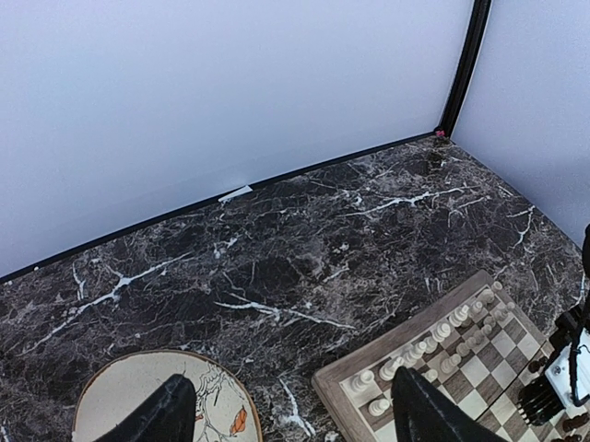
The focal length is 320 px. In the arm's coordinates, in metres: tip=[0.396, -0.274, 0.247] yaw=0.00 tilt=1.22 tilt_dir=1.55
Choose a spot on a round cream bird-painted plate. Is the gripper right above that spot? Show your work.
Round cream bird-painted plate: pixel (226, 418)
Going straight down, the gripper lands: below the picture
Offset right in the picture ≈ -0.051 m
Offset up in the picture ≈ 0.029 m
Picture right, in the arm's axes = (cos(yaw), sin(yaw)) = (cos(0.00), sin(0.00)) = (1.000, 0.000)
Picture up, in the arm's axes = (-sin(yaw), cos(yaw)) = (0.000, 1.000)
Move = offset right * picture right + offset up * picture up = -0.051 * (1.000, 0.000) + 0.029 * (0.000, 1.000) = (-0.051, 0.029) m
Target = tip + move = (0.396, -0.274) + (-0.051, 0.029) = (0.345, -0.245) m
Distance to move = sqrt((-0.051)^2 + 0.029^2) = 0.059 m
Lined up (within 0.02 m)? 0.059 >= 0.02, so no
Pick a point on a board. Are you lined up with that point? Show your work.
Board: pixel (484, 386)
Going straight down, the gripper lands: below the picture
Offset right in the picture ≈ 0.228 m
Offset up in the picture ≈ 0.040 m
Picture right, in the arm's axes = (cos(yaw), sin(yaw)) = (cos(0.00), sin(0.00)) = (1.000, 0.000)
Picture up, in the arm's axes = (-sin(yaw), cos(yaw)) = (0.000, 1.000)
Move = offset right * picture right + offset up * picture up = 0.228 * (1.000, 0.000) + 0.040 * (0.000, 1.000) = (0.228, 0.040) m
Target = tip + move = (0.396, -0.274) + (0.228, 0.040) = (0.624, -0.234) m
Distance to move = sqrt(0.228^2 + 0.040^2) = 0.231 m
Lined up (within 0.02 m)? 0.231 >= 0.02, so no
